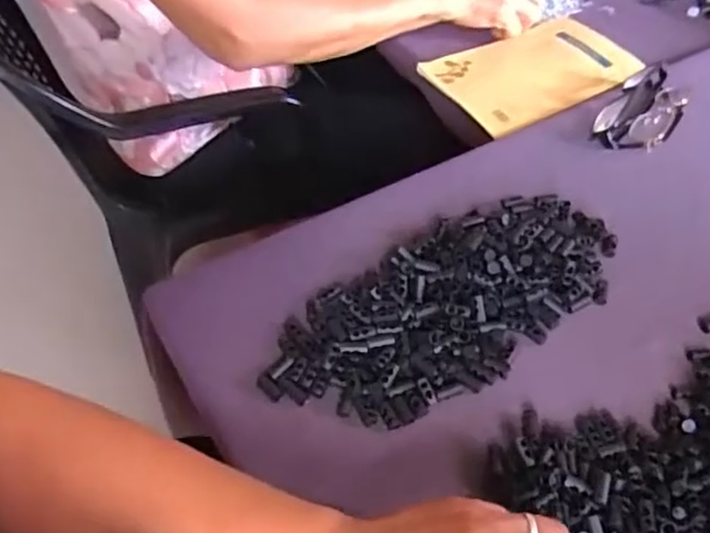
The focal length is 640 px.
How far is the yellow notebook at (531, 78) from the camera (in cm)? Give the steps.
Edge pixels: (417, 71), (645, 65)
True span: about 24.2 cm
Span in the image = sqrt((645 - 417)^2 + (71 - 65)^2) = 228 px
Depth = focal length * true span / span in the image = 640 * 24.2 / 228 = 67.9 cm
